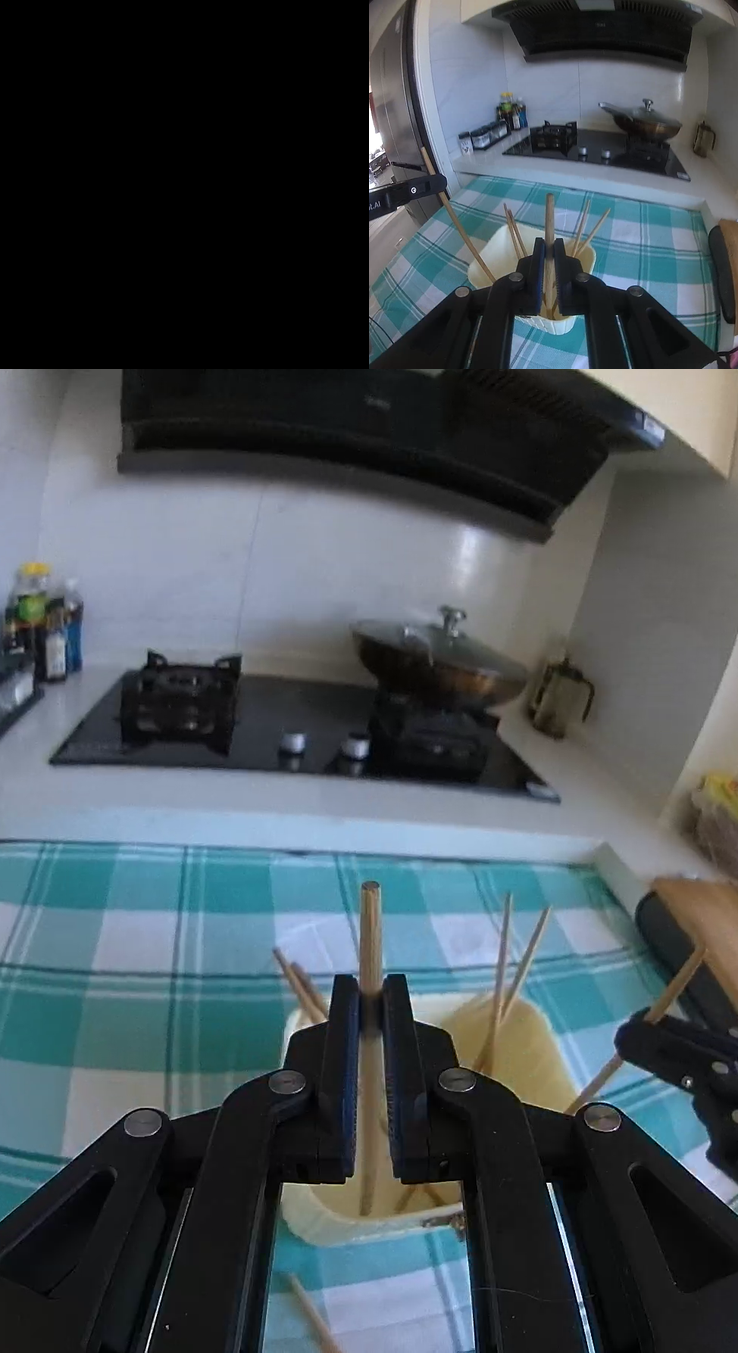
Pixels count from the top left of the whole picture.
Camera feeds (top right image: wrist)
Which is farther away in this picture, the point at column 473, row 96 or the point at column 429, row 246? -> point at column 473, row 96
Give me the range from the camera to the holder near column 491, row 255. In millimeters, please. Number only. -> 243
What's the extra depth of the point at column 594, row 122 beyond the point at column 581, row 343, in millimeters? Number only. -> 771
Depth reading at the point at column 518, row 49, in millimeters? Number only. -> 845
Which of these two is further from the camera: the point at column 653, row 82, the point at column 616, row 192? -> point at column 653, row 82
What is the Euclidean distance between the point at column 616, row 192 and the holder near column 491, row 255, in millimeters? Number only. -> 398
